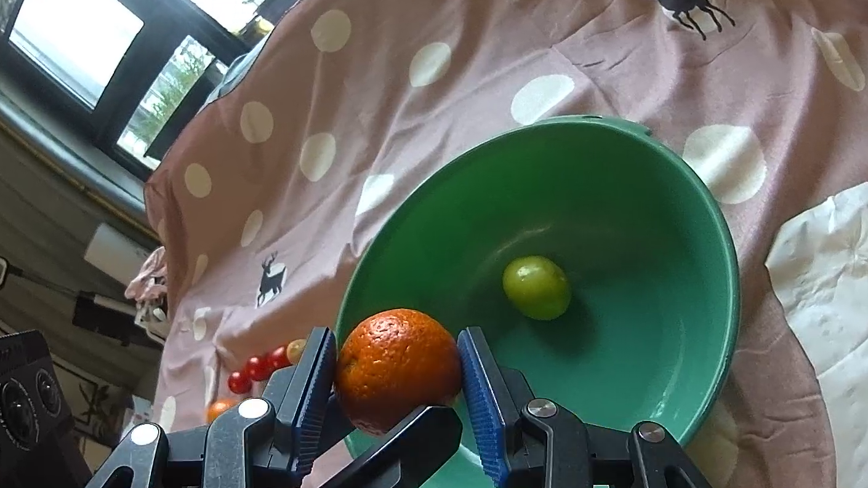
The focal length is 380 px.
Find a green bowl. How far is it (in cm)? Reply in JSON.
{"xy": [589, 193], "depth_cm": 19.8}
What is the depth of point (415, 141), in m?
0.408
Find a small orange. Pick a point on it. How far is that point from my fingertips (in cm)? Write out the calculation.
Where the fingertips would meet: at (401, 344), depth ≈ 12.9 cm
Small orange: at (397, 362), depth ≈ 10.1 cm
Ahead = object depth - fingertip depth = 10.1 - 12.9 = -2.8 cm
Right of the fingertips ≈ -0.1 cm
Down from the fingertips ≈ -0.3 cm
Distance = √(ahead² + right² + down²) = √((-2.8)² + (-0.1)² + (-0.3)²) = 2.8 cm
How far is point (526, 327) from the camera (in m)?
0.222
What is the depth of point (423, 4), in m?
0.437
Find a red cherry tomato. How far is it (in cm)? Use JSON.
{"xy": [240, 382], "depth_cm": 38.6}
